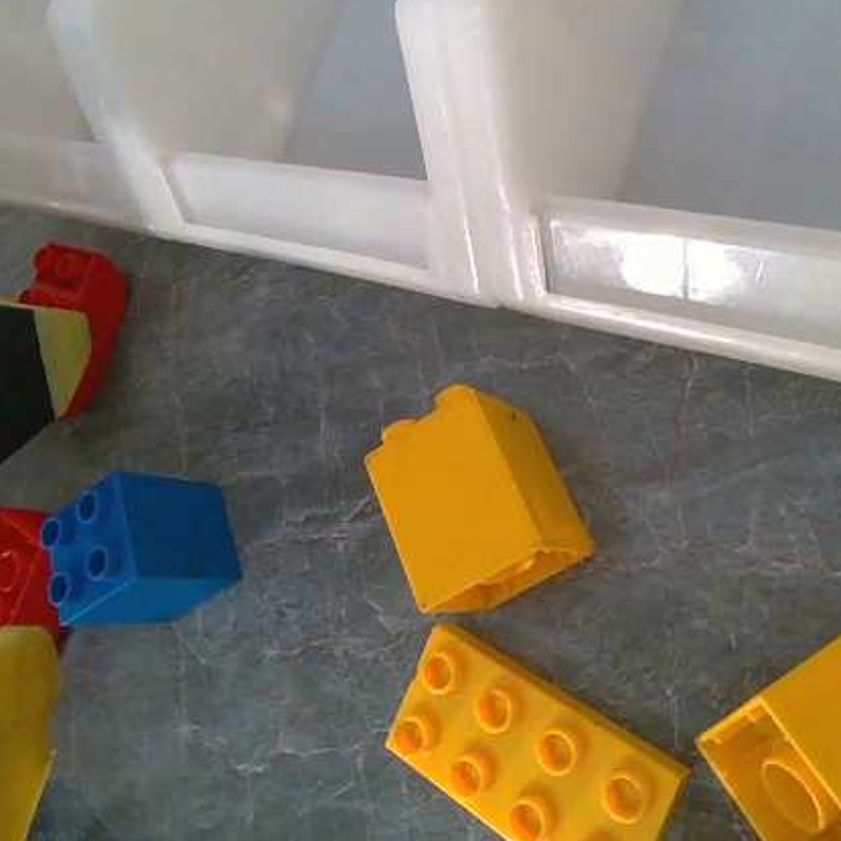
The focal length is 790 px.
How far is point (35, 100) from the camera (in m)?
0.307
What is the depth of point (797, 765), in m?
0.133
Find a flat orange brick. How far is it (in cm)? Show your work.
Location: (533, 742)
Edge pixels: (491, 826), (571, 697)
Apparent span = sqrt((571 - 491)^2 + (826 - 697)^2) = 152 px
True span: about 3.3 cm
Depth = focal length * true span / apparent span = 790 * 3.3 / 152 = 17.2 cm
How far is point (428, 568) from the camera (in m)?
0.169
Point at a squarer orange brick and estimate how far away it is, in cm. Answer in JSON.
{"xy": [479, 499], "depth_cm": 16.6}
